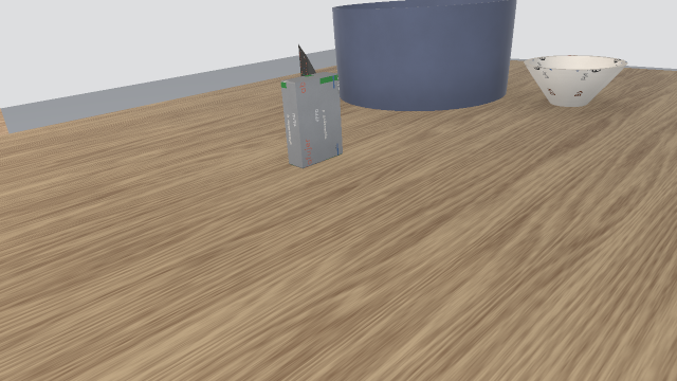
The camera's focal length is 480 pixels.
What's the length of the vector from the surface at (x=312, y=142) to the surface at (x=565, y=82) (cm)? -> roughly 24 cm
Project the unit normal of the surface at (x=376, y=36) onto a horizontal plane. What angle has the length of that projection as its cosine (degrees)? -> roughly 1°
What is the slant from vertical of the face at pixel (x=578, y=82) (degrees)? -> roughly 35°
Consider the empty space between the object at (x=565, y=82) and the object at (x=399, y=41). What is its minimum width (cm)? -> roughly 2 cm
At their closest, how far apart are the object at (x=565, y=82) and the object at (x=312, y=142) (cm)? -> roughly 20 cm
